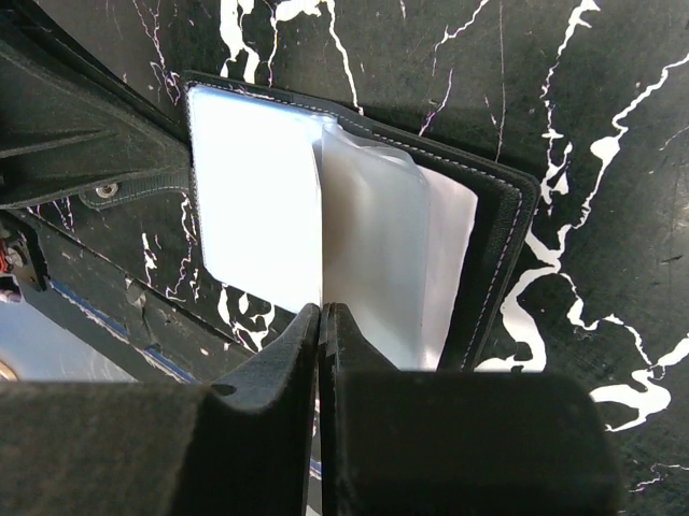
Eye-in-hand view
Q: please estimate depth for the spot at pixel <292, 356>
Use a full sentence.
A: The camera sees the spot at pixel <292, 356> at a depth of 9.3 centimeters.
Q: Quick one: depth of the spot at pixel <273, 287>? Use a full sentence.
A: The camera is separated from the spot at pixel <273, 287> by 20.4 centimeters.
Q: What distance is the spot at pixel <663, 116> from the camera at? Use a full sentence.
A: The spot at pixel <663, 116> is at a depth of 11.2 centimeters.
